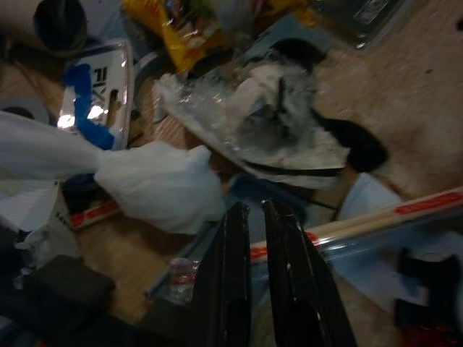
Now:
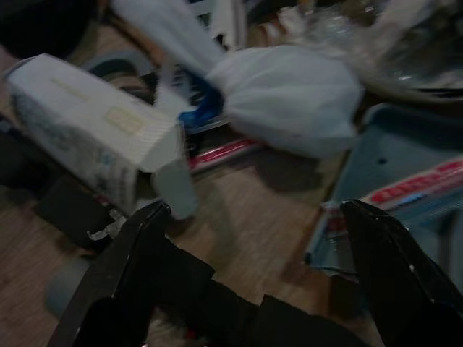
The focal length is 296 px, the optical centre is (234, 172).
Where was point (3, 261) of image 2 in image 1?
out of view
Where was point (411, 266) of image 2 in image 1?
on the gripper
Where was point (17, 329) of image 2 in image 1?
out of view
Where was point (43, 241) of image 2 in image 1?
out of view
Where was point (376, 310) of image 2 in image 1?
on the gripper
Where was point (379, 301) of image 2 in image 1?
on the gripper
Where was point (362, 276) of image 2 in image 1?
on the gripper
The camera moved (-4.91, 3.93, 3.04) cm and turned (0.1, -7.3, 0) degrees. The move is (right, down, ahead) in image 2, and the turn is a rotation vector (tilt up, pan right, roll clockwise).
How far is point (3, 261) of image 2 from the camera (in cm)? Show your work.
Match in image 1: out of view, so can't triangulate
Estimated depth ≈ 15.5 cm
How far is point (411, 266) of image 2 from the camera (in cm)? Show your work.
Match in image 1: it moves with the camera, so can't triangulate
Estimated depth ≈ 7.0 cm
